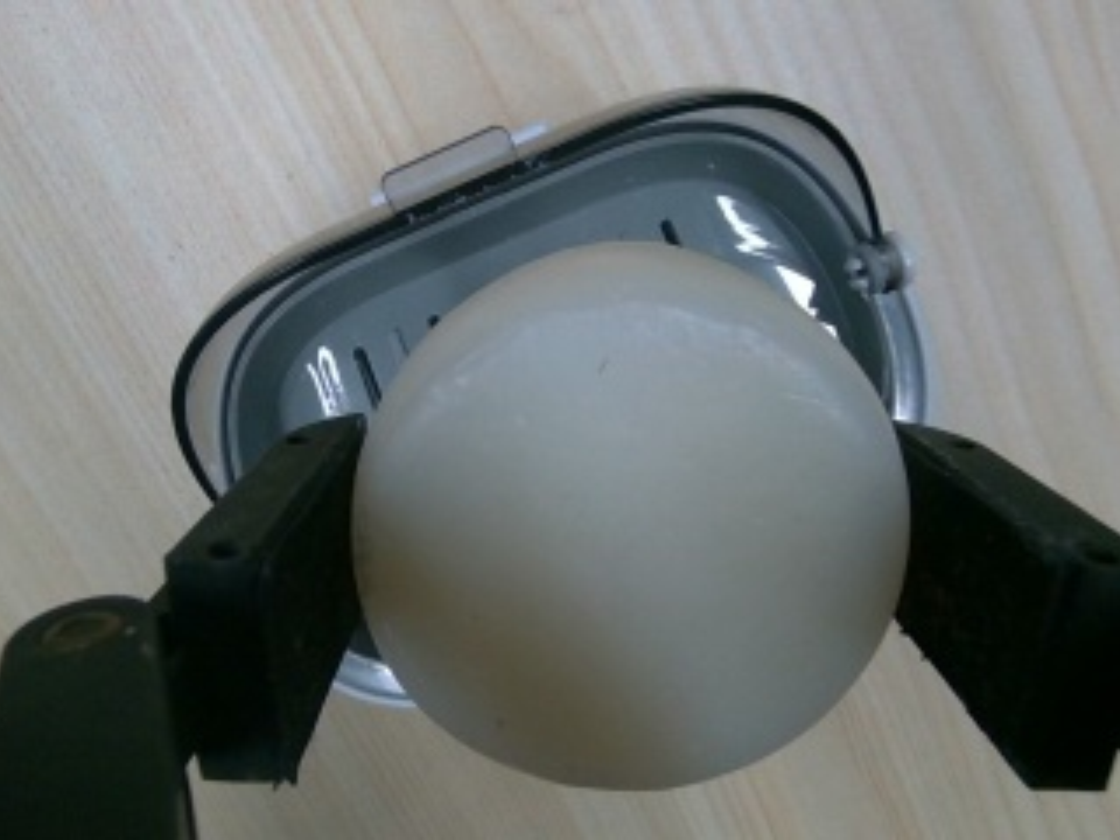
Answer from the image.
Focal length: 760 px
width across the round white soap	0.061m
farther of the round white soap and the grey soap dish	the grey soap dish
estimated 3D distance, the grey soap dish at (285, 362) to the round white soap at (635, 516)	0.095m
